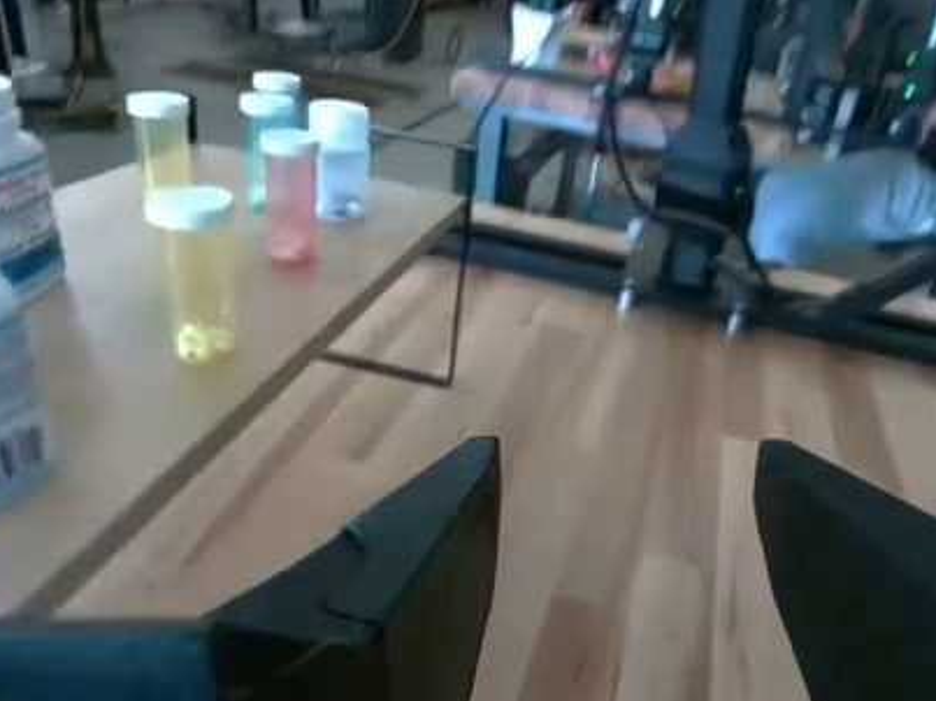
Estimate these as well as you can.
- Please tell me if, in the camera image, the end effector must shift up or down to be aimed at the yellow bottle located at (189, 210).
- Up.
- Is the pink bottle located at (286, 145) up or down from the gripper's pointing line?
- Up.
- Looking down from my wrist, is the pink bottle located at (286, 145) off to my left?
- Yes.
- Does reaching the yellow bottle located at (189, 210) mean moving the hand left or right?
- Left.
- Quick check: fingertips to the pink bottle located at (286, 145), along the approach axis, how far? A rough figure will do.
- 10 inches.
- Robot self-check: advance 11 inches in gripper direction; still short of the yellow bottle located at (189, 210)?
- No.
